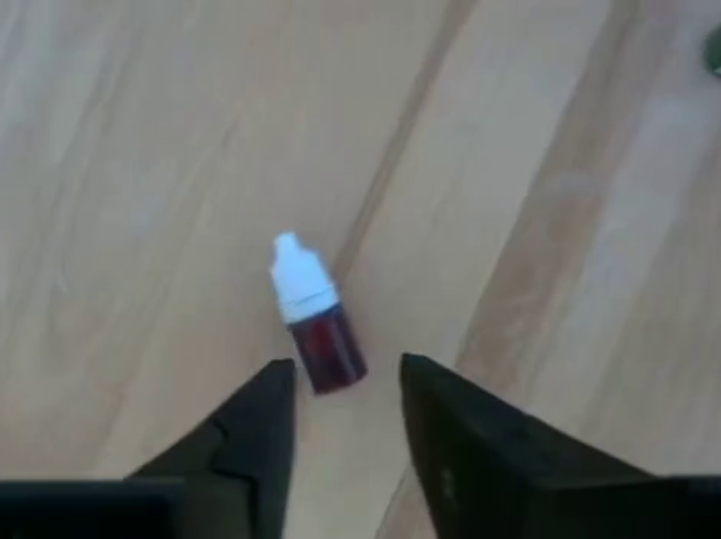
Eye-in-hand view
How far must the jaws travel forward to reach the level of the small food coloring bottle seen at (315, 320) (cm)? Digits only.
4.4

